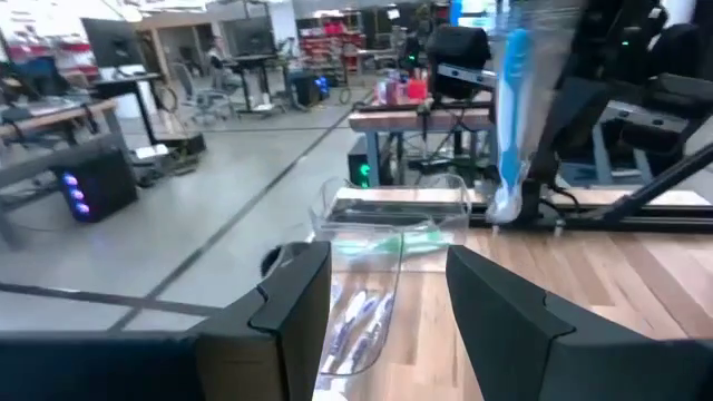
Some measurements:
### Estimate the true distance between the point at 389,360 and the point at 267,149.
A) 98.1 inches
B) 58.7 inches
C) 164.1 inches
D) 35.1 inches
C

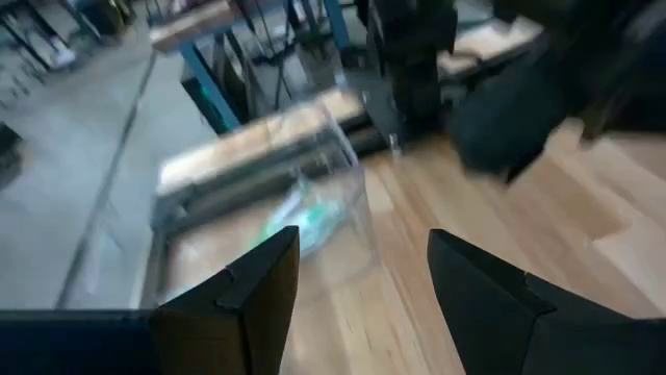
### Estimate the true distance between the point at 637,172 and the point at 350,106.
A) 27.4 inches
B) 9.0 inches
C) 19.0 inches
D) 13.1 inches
D

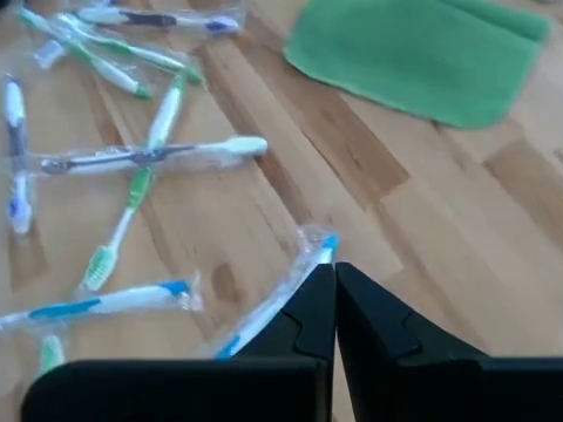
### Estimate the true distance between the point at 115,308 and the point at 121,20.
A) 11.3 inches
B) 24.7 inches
A

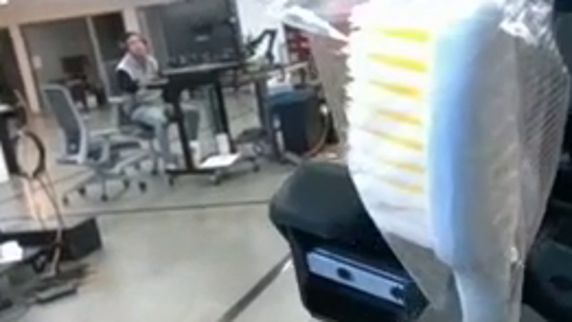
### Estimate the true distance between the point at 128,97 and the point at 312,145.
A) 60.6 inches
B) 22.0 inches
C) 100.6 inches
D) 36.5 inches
A

